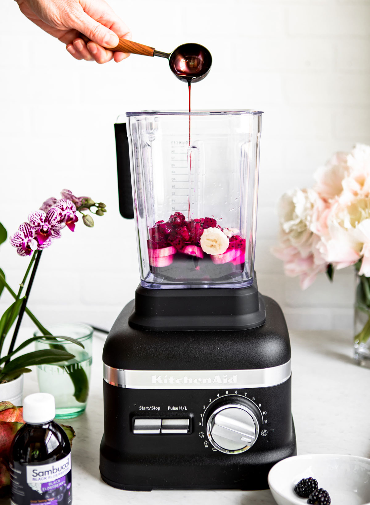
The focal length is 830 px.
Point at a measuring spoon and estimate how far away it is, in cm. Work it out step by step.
Location: (178, 59)
Endpoints: (79, 35), (210, 66)
Apparent size = √((210 − 79)² + (66 − 35)²) = 135 px
Actual size ≈ 16.4 cm
Distance from the camera = focal length × actual size ÷ apparent size = 830 × 16.4 ÷ 135 = 100.8 cm
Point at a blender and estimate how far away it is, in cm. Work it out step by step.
Location: (194, 313)
Endpoints: (191, 113), (197, 486)
Apparent size = √((197 − 191)² + (486 − 113)²) = 373 px
Actual size ≈ 41.4 cm
Distance from the camera = focal length × actual size ÷ apparent size = 830 × 41.4 ÷ 373 = 92.1 cm
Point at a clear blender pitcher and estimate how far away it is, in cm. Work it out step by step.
Location: (194, 196)
Endpoints: (193, 111), (197, 287)
Apparent size = √((197 − 193)² + (287 − 111)²) = 176 px
Actual size ≈ 20.3 cm
Distance from the camera = focal length × actual size ÷ apparent size = 830 × 20.3 ÷ 176 = 95.7 cm
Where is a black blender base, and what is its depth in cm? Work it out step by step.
Location: (194, 470)
Endpoints: (100, 473), (296, 453)
Apparent size = √((296 − 100)² + (473 − 453)²) = 197 px
Actual size ≈ 21.6 cm
Distance from the camera = focal length × actual size ÷ apparent size = 830 × 21.6 ÷ 197 = 91.0 cm
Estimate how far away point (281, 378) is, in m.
0.909
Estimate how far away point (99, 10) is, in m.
1.112
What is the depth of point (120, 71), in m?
1.420
